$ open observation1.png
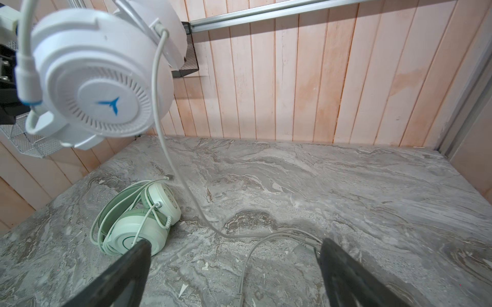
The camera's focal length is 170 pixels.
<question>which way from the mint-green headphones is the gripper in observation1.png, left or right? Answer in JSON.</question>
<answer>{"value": "right"}</answer>
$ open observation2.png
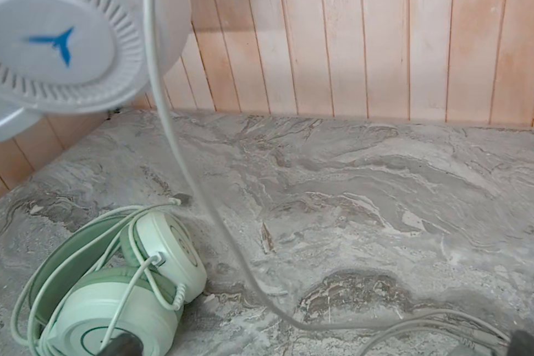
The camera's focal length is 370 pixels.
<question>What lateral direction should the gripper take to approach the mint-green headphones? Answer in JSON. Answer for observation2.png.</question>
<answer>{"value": "left"}</answer>
